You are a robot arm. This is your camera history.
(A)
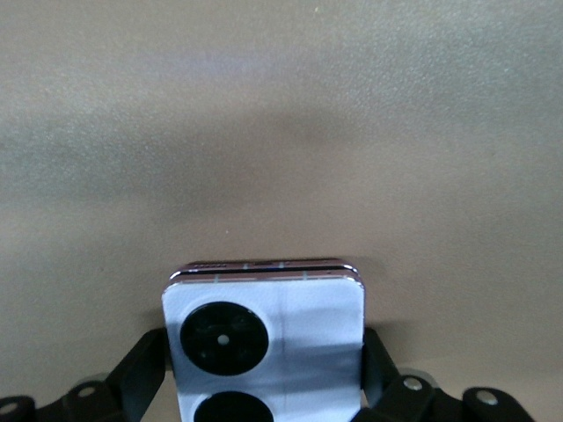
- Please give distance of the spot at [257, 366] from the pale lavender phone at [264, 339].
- 0.013 metres
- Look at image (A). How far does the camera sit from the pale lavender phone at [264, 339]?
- 0.125 metres
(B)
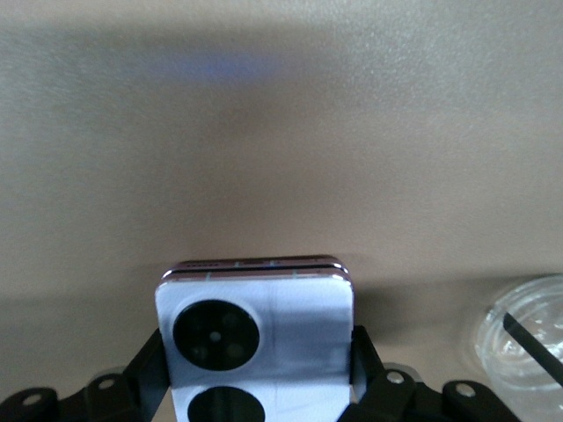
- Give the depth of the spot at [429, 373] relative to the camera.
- 0.161 metres
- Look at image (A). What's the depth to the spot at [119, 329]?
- 0.141 metres
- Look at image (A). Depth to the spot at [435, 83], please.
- 0.114 metres
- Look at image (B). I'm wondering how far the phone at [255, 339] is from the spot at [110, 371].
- 0.056 metres
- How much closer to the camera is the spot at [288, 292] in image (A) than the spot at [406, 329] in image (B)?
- 0.030 metres
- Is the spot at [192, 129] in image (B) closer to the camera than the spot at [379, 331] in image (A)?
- Yes
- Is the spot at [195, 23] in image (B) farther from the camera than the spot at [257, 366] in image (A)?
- No
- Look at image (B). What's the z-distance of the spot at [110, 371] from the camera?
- 0.126 metres
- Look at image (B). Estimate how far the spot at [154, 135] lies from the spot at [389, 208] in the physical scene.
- 0.088 metres
